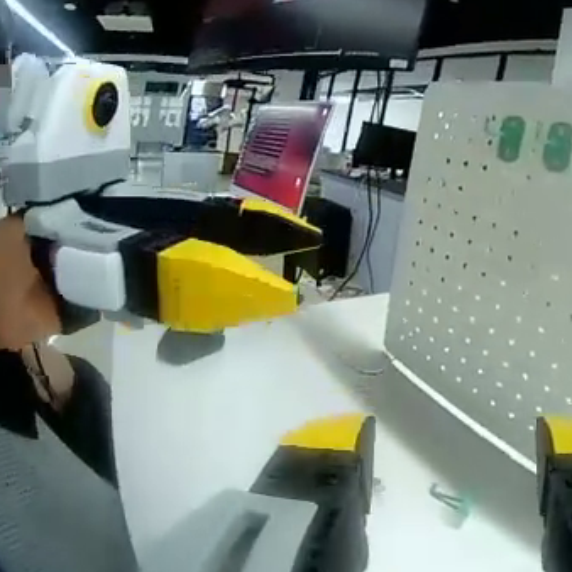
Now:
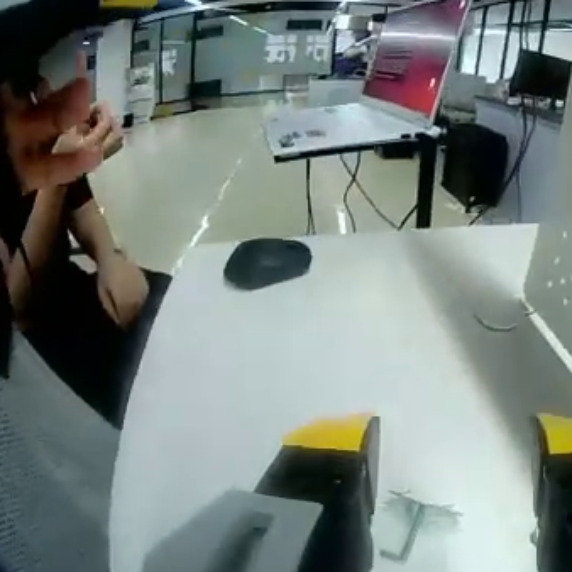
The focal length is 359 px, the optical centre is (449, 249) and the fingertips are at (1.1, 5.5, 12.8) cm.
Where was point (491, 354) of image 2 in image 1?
[370, 390]
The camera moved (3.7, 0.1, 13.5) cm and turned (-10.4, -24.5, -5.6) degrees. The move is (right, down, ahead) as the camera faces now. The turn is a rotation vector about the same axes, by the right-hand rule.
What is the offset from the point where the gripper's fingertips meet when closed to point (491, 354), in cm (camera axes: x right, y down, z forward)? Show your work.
Same point in image 1: (370, 390)
Lens distortion: too large to triangulate
Depth ≈ 30.1 cm
Right of the camera ≈ 3.6 cm
Down from the camera ≈ 9.1 cm
Offset = (right, down, depth) - fingertips = (3.6, 9.1, 30.1) - (1.1, 5.5, 12.8) = (2.5, 3.6, 17.3) cm
Would closing now pinch that exact spot? no
